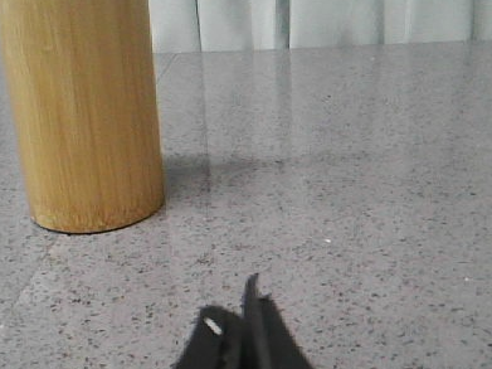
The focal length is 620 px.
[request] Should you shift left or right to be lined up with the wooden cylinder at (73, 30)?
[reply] Left.
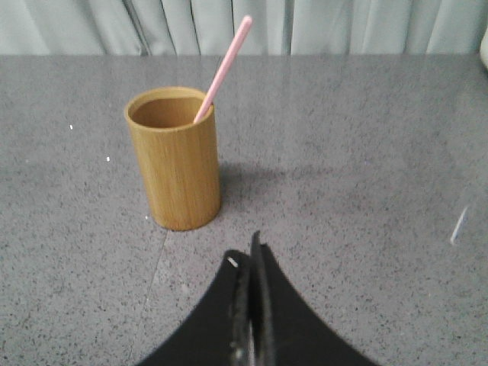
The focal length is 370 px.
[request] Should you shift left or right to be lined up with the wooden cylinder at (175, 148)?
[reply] Left.
